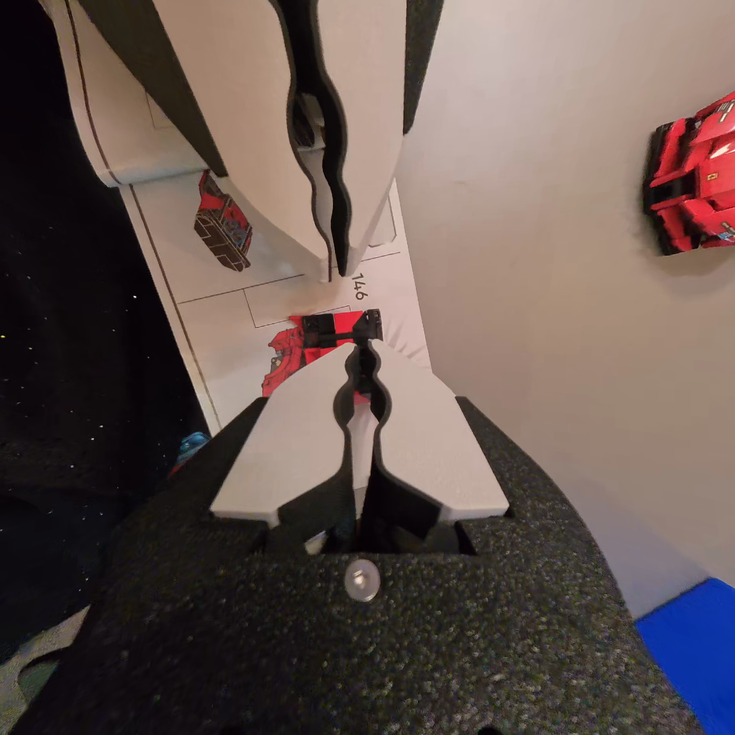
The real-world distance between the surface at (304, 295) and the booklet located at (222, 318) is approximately 4.3 cm.
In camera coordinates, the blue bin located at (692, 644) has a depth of 18.7 cm.
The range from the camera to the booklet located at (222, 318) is 15.7 cm.
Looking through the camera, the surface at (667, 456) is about 19.3 cm away.
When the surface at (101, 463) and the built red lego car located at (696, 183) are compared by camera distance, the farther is the surface at (101, 463).
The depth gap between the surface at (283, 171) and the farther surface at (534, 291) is 7.3 cm.
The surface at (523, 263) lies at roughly 16.5 cm from the camera.
